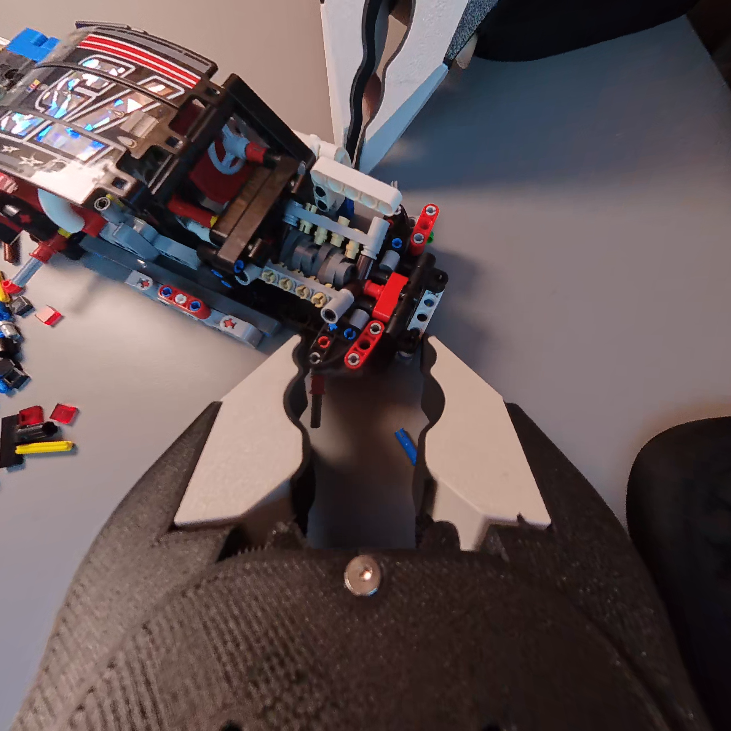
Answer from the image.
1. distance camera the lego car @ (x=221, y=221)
Approx. 4.6 inches.
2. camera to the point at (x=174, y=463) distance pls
Approx. 2.9 inches.
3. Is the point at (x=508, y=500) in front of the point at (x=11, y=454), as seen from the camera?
Yes.
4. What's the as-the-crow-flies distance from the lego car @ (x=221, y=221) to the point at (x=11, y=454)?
Approx. 5.8 inches.
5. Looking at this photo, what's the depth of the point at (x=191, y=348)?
Approx. 6.2 inches.
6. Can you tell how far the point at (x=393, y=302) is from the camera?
Approx. 5.1 inches.
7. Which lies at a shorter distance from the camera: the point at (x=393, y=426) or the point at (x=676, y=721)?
The point at (x=676, y=721).
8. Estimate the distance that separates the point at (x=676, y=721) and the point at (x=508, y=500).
Approx. 1.3 inches.
